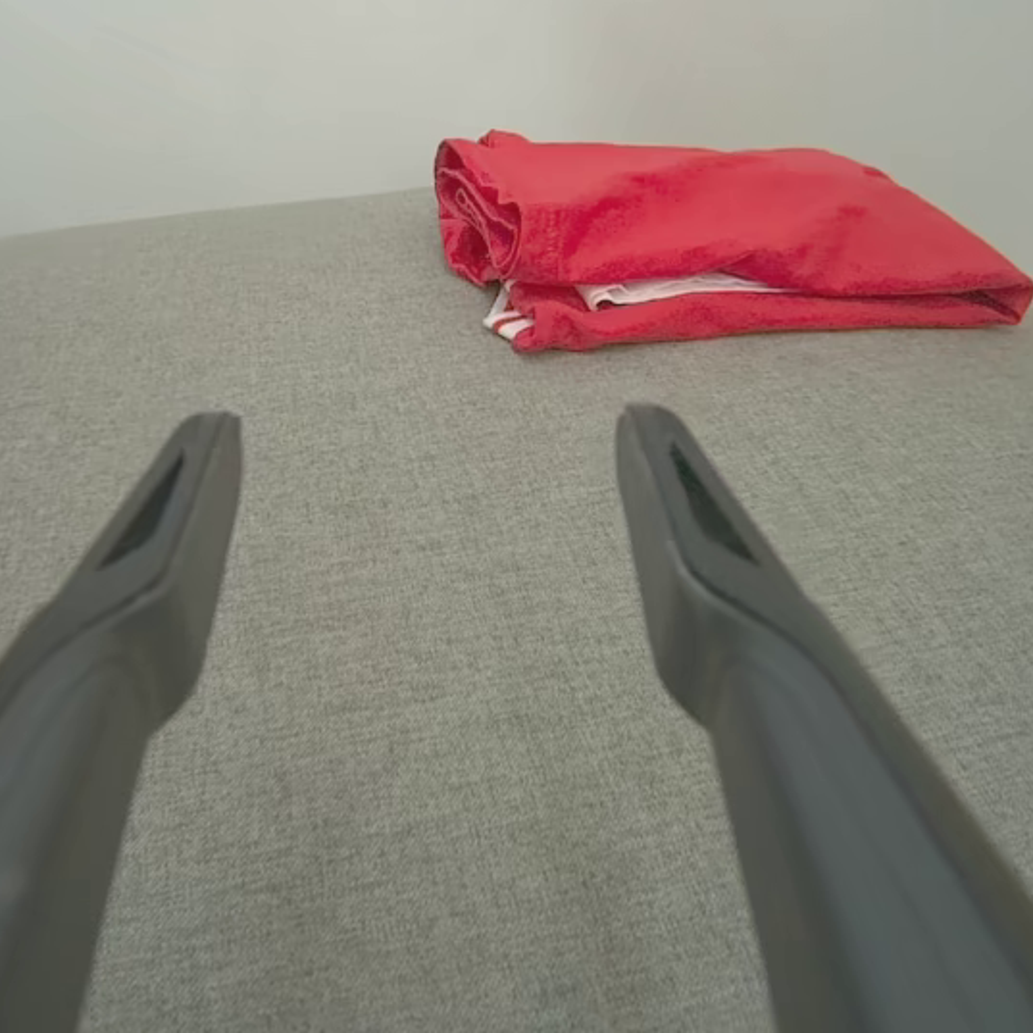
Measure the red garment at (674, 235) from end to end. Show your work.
Physical size ≈ 20.9 cm
Edges: (443, 243), (962, 227)
Apparent size = √((962 - 443)² + (243 - 227)²) = 519 px
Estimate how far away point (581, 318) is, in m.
0.323
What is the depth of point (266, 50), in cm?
59.8
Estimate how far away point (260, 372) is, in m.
0.322
